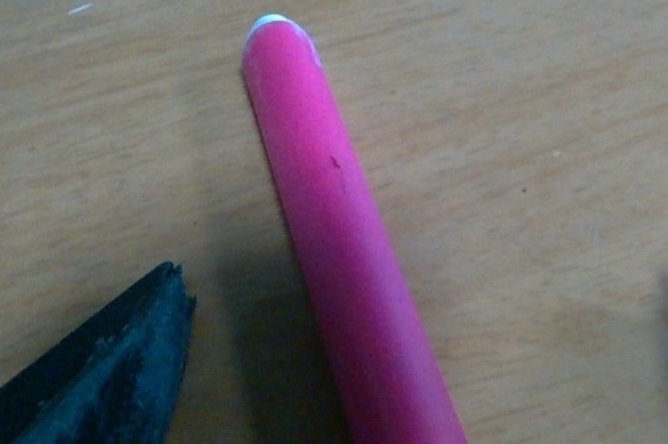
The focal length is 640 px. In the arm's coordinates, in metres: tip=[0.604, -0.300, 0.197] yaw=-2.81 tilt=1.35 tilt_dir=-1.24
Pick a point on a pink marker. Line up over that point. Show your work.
Pink marker: at (353, 286)
Going straight down, the gripper lands at: (432, 328)
Offset right in the image ≈ -0.013 m
Offset up in the image ≈ -0.002 m
Image right, in the arm's axes = (cos(yaw), sin(yaw)) = (cos(-2.81), sin(-2.81)) = (-0.946, -0.326)
Image up, in the arm's axes = (-sin(yaw), cos(yaw)) = (0.326, -0.946)
Move = offset right × image right + offset up × image up = -0.013 × (-0.946, -0.326) + (-0.002) × (0.326, -0.946) = (0.012, 0.006) m
Target = tip + move = (0.604, -0.300) + (0.012, 0.006) = (0.616, -0.294) m
Distance to move = √(0.012² + 0.006²) = 0.013 m
Lined up already (within 0.02 m)? 0.013 < 0.02, so yes
